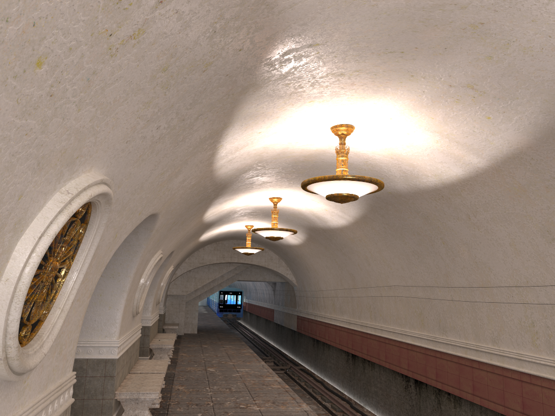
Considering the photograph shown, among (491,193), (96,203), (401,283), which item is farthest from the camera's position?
(401,283)

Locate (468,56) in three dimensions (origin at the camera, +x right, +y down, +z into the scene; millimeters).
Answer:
(1616, -1281, 4066)

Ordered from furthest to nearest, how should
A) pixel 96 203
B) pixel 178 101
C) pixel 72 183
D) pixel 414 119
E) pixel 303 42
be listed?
pixel 414 119
pixel 303 42
pixel 178 101
pixel 96 203
pixel 72 183

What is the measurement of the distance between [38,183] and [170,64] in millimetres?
932

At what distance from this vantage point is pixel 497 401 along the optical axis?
718 centimetres

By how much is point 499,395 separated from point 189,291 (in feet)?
48.5

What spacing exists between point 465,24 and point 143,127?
8.21 feet

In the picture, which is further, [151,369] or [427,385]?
[427,385]

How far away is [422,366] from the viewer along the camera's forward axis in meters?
9.53

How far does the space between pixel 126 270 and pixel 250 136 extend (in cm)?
281

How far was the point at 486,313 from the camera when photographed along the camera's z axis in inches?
294

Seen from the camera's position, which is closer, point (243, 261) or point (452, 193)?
point (452, 193)

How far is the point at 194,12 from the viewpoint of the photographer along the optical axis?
7.48ft

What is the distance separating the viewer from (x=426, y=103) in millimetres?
5030

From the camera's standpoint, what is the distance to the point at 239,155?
6170 millimetres

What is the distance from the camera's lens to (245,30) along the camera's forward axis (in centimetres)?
286

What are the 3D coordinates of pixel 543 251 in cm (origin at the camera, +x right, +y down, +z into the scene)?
(329, 54, 594)

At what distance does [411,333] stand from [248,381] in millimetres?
3677

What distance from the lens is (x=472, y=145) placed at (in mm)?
5540

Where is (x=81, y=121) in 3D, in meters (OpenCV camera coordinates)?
(-0.88, -0.39, 2.17)

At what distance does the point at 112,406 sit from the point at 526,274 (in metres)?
5.91

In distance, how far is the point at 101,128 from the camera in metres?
2.43

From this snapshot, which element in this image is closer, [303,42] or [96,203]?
[96,203]
